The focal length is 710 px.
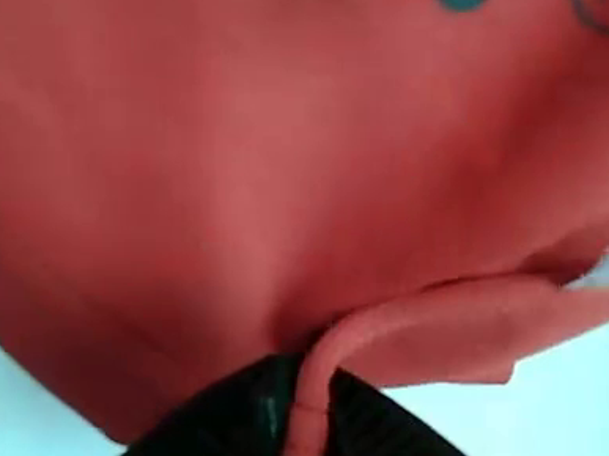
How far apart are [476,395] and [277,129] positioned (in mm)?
67

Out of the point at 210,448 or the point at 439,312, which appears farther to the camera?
the point at 439,312

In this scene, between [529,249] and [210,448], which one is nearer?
[210,448]

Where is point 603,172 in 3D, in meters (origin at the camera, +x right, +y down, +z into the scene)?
(0.051, -0.010, 0.121)

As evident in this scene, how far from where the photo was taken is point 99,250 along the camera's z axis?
12.7 cm

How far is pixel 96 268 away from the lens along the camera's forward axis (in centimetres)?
12.8

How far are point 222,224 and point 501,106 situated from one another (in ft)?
0.169

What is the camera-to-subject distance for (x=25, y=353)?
0.135 meters

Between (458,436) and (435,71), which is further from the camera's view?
(458,436)

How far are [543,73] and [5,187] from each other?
0.296 ft

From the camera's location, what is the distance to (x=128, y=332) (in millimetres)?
134

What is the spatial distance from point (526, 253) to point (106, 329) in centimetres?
7.9

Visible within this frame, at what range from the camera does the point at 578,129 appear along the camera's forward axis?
11.8 centimetres

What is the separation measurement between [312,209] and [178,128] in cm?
2.7

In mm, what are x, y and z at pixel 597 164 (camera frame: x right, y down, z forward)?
(50, -11, 120)

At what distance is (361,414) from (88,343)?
54mm

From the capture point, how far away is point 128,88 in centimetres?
11.6

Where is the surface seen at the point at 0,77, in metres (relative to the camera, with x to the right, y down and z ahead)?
(-0.047, -0.023, 0.114)

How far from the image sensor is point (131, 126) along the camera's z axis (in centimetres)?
11.8

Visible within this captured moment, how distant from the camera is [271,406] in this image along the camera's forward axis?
0.394ft

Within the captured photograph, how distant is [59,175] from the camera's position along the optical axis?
4.76 inches
